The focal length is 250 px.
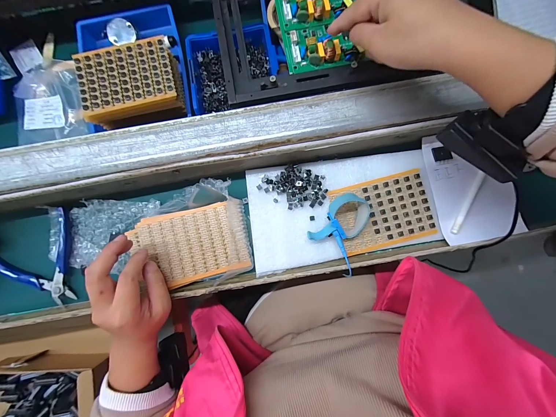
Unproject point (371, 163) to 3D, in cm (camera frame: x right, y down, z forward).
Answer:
(12.3, -5.9, 32.1)

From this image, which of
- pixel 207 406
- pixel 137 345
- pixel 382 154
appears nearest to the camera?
pixel 207 406

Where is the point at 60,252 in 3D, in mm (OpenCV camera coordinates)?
(-285, 57, 322)

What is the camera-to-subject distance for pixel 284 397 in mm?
218

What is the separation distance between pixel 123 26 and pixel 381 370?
1.827 feet

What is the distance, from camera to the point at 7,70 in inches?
15.01

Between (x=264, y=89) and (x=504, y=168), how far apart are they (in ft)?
0.804

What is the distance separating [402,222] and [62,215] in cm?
44.2

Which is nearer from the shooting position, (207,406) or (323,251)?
(207,406)

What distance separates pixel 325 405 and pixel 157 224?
26.0 centimetres

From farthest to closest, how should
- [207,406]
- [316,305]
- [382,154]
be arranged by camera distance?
[316,305] → [382,154] → [207,406]

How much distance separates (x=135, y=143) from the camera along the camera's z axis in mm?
272

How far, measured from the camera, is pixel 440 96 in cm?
27.3

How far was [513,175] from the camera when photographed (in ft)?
0.683

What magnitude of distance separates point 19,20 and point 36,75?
0.396 feet

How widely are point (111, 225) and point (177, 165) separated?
134 mm

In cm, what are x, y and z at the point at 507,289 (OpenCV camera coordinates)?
(96.5, 34.1, 103.4)

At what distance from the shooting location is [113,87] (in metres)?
0.323

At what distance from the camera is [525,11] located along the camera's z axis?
1.329ft

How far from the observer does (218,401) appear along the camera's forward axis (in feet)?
0.740

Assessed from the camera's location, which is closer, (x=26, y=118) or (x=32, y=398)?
(x=26, y=118)

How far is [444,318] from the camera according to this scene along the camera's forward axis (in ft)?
0.754

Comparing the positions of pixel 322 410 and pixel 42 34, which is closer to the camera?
pixel 322 410
